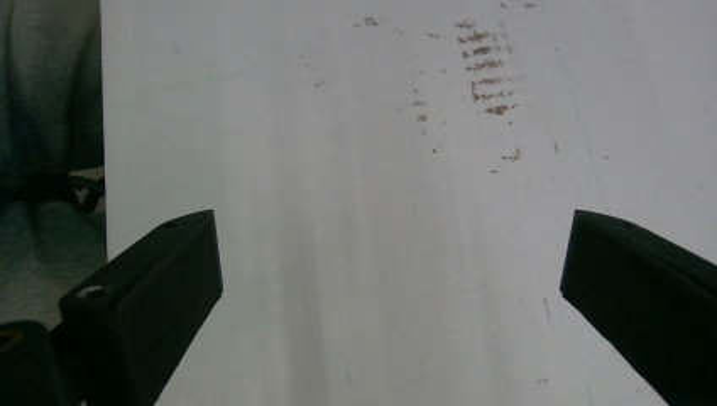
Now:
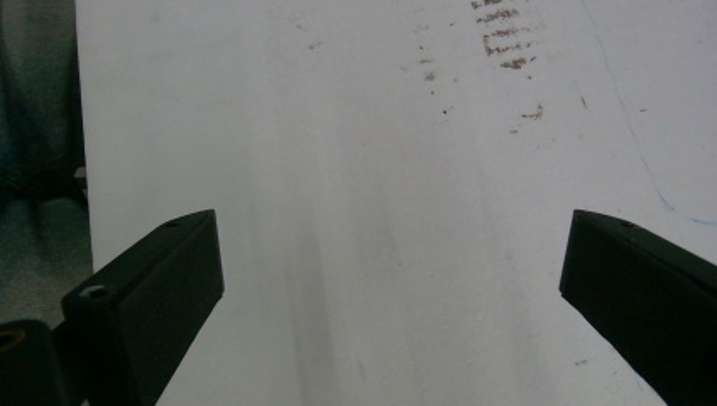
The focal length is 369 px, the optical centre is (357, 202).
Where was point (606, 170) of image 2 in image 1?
[572, 209]
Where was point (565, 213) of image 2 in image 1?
[536, 246]
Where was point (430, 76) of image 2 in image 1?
[422, 118]
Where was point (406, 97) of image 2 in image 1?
[400, 135]
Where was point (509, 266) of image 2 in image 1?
[484, 292]
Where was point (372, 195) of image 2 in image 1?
[366, 223]
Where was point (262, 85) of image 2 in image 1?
[271, 117]
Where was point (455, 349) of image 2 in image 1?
[433, 365]
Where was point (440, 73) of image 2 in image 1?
[431, 115]
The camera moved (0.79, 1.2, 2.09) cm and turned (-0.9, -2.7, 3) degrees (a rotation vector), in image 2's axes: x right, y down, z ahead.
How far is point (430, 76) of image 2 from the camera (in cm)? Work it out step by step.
Match in image 1: (422, 118)
Lens distortion: small
Corrected for the turn = (422, 118) rotated by (0.9, 2.7, -3) degrees = (436, 107)
Parallax in y = 107 - 76 = 31 px
Pixels from centre = 107 - 202 = -95 px
Depth = (focal length * move down - pixels from centre * move ahead) / parallax = (369 * 1.2 - (-95) * 2.09) / 31 = (442.8 - (-198.55)) / 31 = 641.35 / 31 = 20.7 cm
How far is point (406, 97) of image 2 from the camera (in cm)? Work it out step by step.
Match in image 1: (400, 135)
Lens distortion: small
Corrected for the turn = (400, 135) rotated by (0.9, 2.7, -3) degrees = (414, 126)
Parallax in y = 126 - 97 = 29 px
Pixels from centre = 126 - 202 = -76 px
Depth = (focal length * move down - pixels from centre * move ahead) / parallax = (369 * 1.2 - (-76) * 2.09) / 29 = (442.8 - (-158.84)) / 29 = 601.64 / 29 = 20.7 cm
